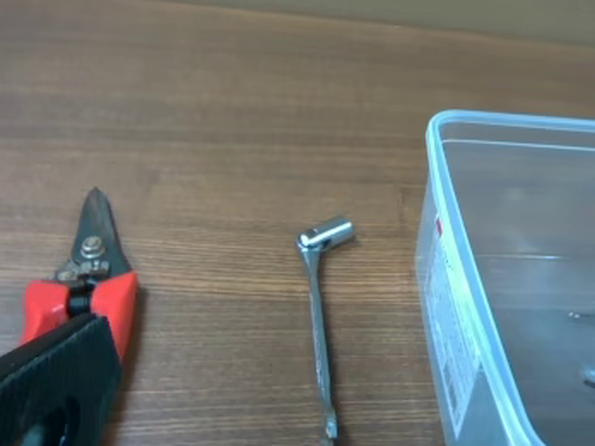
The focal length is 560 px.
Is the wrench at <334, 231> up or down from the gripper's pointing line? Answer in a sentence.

In the end effector's frame, pointing straight at the wrench at <334, 231> requires the gripper to move down.

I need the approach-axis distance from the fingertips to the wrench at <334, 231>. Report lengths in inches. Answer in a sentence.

The wrench at <334, 231> lies ahead of the gripper tips, along the gripper axis, by 7.9in.

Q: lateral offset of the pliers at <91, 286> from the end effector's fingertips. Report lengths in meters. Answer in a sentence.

I need to move sideways to line up with the pliers at <91, 286>, and the move is 0.144m left.

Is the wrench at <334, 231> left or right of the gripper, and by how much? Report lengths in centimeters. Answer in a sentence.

The sideways correction needed to align the end effector with the wrench at <334, 231> is 2.8cm left.

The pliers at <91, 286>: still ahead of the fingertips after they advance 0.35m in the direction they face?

no

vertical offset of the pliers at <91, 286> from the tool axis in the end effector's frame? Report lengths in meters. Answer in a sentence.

The gripper's vertical error to the pliers at <91, 286>, expressed in its own frame, is 0.110m down.

